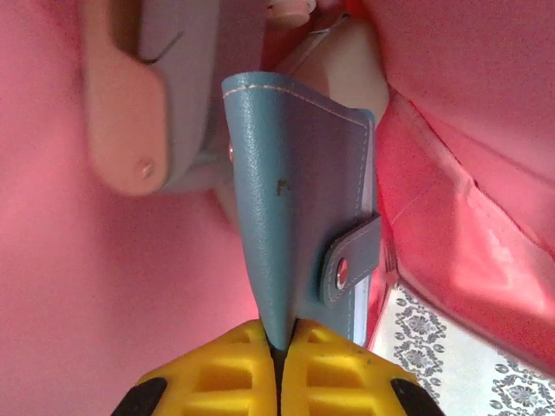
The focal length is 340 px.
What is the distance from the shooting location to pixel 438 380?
0.501 metres

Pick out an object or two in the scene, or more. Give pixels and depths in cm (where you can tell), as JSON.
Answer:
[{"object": "teal case", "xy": [295, 199], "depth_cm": 7.8}, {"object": "backpack", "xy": [52, 277]}]

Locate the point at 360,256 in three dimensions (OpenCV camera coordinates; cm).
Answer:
(2.8, 1.5, 11.5)

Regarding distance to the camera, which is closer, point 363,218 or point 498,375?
point 363,218

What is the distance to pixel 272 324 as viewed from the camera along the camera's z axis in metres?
0.079

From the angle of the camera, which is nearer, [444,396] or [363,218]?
[363,218]

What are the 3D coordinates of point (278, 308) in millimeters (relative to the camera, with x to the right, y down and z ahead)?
(0, 22, 79)

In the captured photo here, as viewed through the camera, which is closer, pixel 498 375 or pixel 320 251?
pixel 320 251

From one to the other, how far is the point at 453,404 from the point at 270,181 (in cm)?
57.6

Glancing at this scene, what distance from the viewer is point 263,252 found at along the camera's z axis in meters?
0.076

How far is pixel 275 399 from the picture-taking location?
6.1cm

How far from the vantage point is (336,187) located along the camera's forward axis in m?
0.097

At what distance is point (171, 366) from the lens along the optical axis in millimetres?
68

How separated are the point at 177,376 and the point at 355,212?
0.241 feet

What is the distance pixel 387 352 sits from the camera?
0.539 meters

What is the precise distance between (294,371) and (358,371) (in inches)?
0.50

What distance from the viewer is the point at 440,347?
1.593 ft
